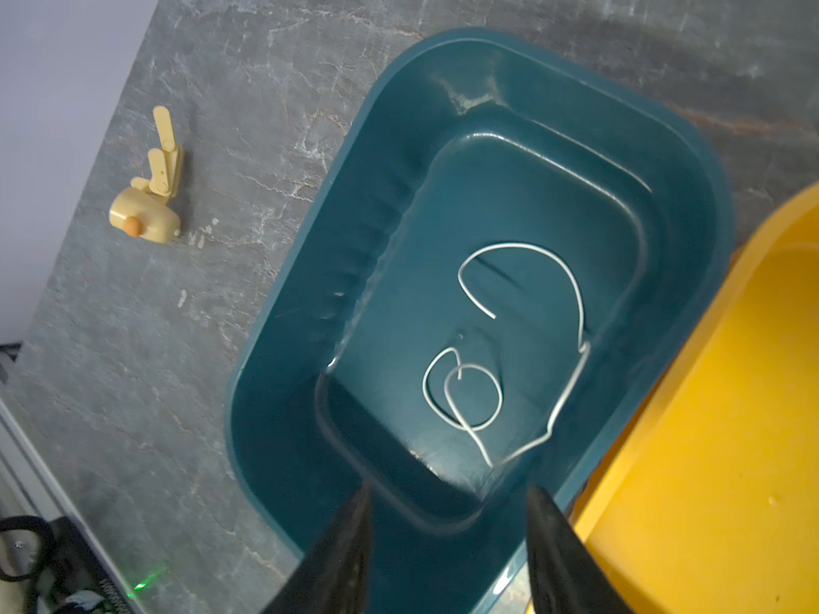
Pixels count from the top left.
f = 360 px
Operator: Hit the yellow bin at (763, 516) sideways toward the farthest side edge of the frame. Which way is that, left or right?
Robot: Left.
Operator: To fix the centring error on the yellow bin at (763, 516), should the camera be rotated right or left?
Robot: Right.
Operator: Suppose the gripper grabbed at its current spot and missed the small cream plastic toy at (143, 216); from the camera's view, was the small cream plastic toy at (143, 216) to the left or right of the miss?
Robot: Left.
